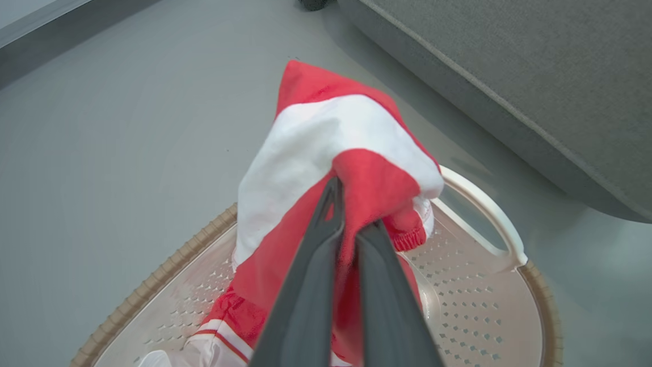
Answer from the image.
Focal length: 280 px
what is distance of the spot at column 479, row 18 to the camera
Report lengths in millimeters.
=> 252 mm.
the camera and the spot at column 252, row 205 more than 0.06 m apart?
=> Yes.
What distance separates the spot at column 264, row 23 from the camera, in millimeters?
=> 470 mm.
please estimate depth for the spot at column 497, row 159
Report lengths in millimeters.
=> 400 mm.
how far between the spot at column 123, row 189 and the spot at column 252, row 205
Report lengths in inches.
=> 12.4 in.
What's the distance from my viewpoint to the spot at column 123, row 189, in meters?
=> 0.358 m.
